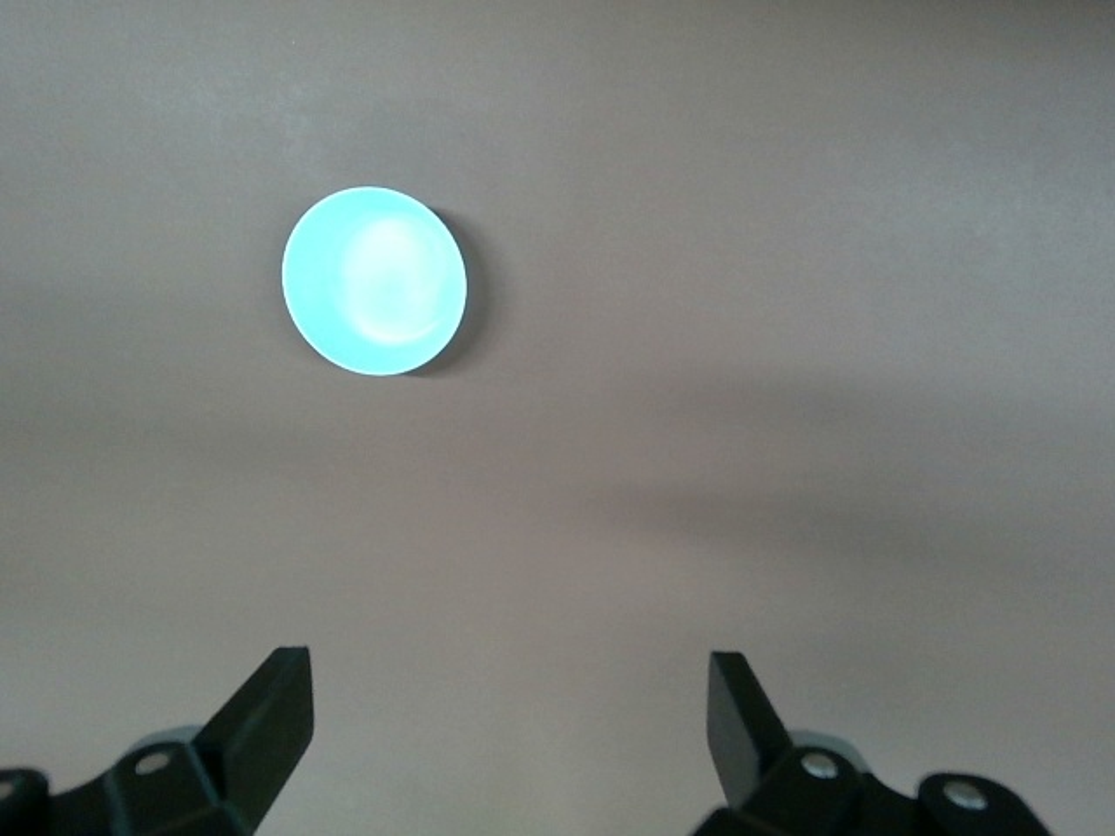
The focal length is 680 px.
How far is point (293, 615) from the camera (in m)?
0.546
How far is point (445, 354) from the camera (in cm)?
48.7
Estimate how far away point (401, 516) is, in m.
0.520
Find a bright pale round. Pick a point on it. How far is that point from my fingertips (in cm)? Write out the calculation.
Where the fingertips would meet: at (517, 666), depth ≈ 16.4 cm
Bright pale round: at (373, 269), depth ≈ 46.6 cm
Ahead = object depth - fingertip depth = 46.6 - 16.4 = 30.2 cm
Right of the fingertips ≈ -12.0 cm
Down from the fingertips ≈ -16.5 cm
Total distance = √(ahead² + right² + down²) = √(30.2² + (-12.0)² + (-16.5)²) = 36.4 cm
